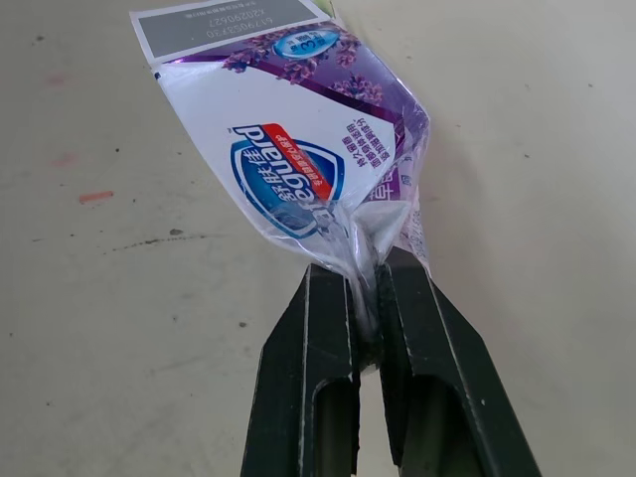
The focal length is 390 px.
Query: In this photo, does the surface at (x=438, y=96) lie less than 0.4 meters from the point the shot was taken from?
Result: Yes.
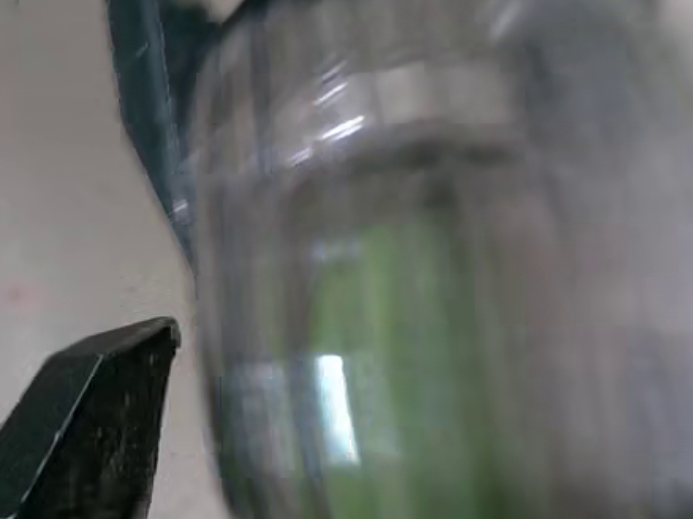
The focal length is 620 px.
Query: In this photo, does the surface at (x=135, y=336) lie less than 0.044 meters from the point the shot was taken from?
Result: No.
